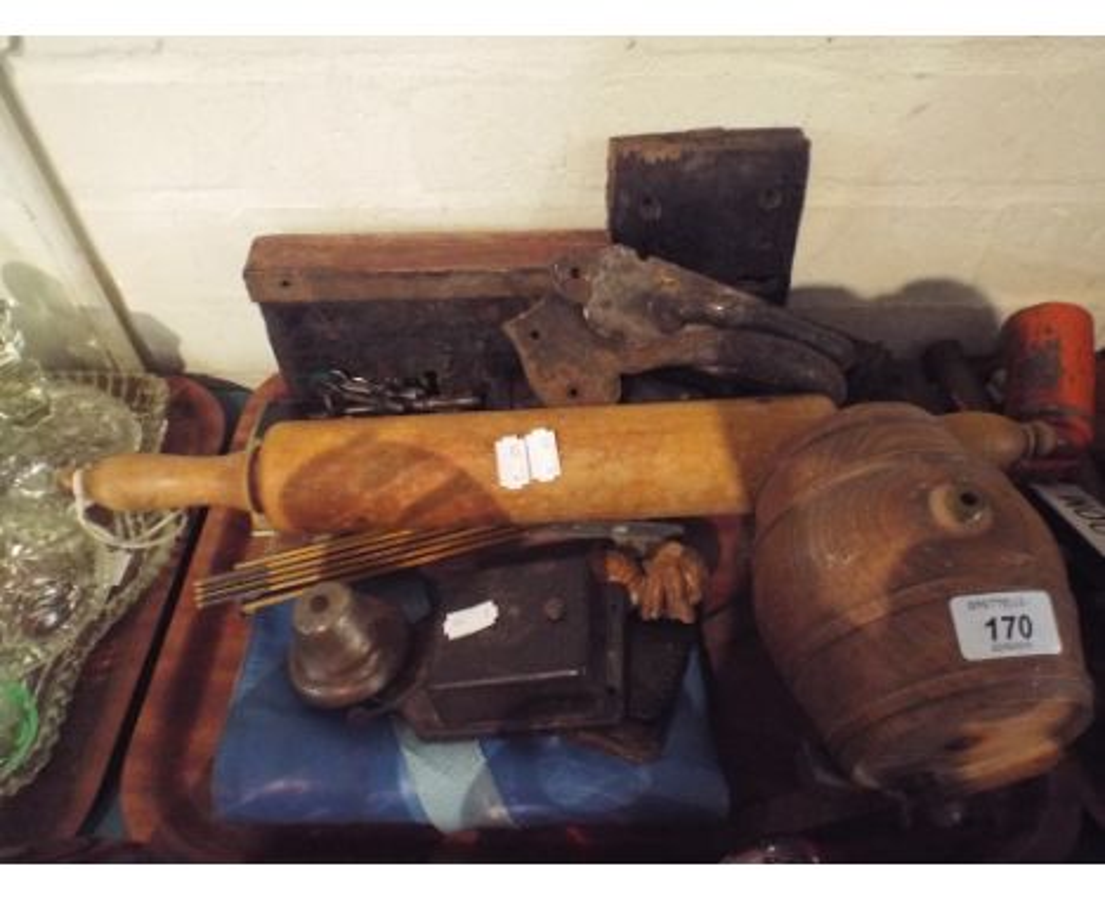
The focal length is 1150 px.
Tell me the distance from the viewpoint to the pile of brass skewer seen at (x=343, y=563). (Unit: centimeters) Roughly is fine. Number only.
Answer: 54
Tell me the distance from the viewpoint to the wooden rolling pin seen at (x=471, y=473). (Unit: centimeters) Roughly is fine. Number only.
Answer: 52
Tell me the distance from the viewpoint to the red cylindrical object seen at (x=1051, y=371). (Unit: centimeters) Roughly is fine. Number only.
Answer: 57
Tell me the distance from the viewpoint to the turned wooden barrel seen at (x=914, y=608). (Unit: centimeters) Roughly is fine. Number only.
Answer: 41
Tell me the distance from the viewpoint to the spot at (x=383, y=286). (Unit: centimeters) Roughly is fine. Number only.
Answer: 55
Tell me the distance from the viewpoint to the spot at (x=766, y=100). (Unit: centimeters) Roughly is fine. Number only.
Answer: 51
